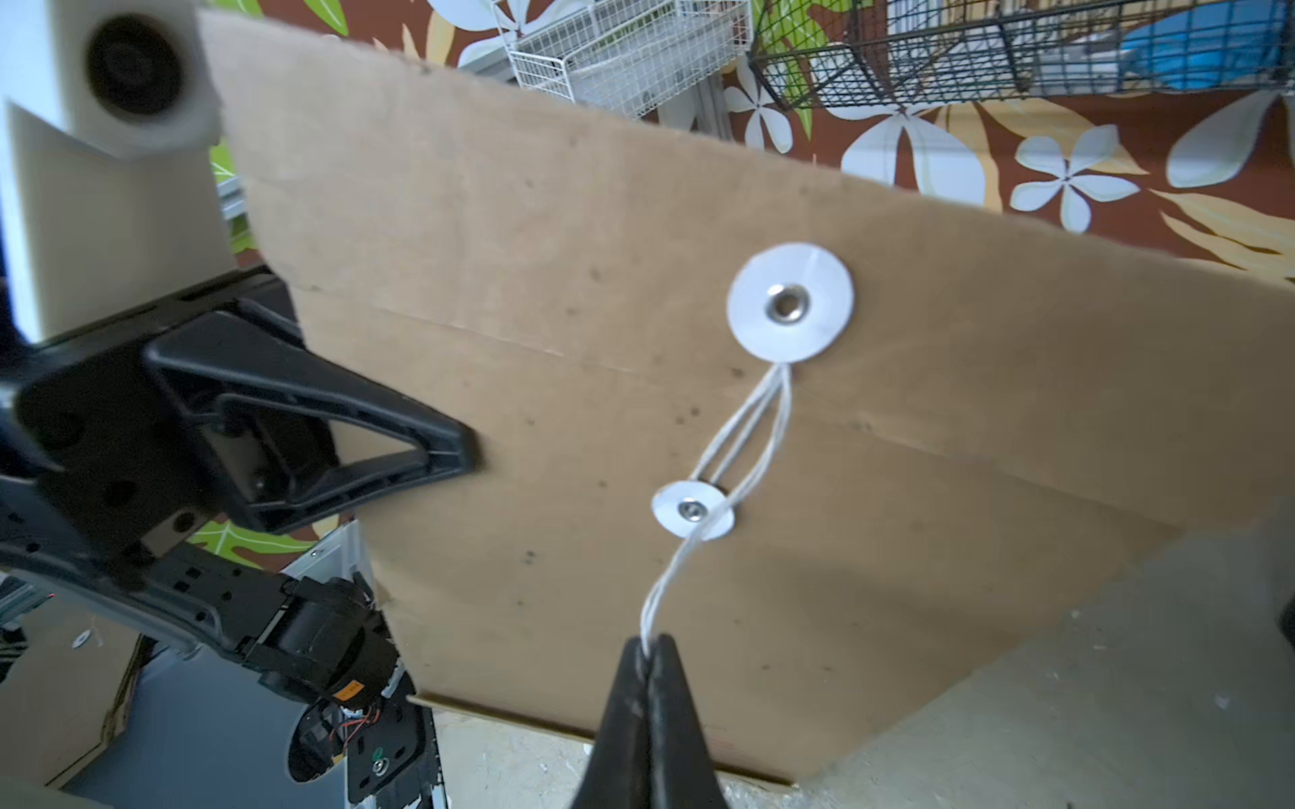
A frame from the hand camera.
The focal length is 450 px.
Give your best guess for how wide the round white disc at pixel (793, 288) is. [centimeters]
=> 2.2 cm
